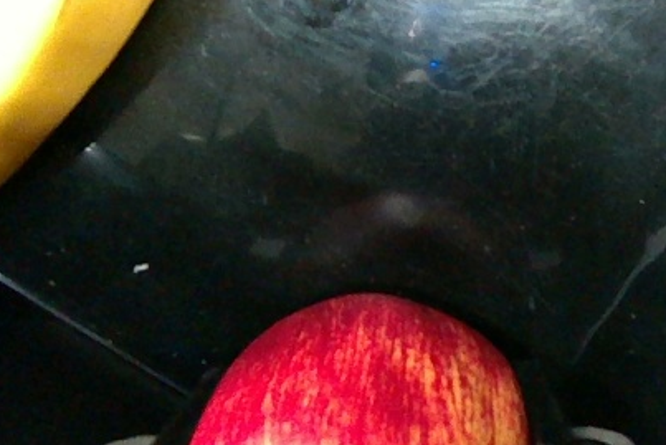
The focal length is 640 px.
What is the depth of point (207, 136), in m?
0.150
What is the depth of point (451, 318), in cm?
14.4
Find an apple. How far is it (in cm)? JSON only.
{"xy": [356, 414], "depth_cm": 11.0}
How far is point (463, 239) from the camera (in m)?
0.153
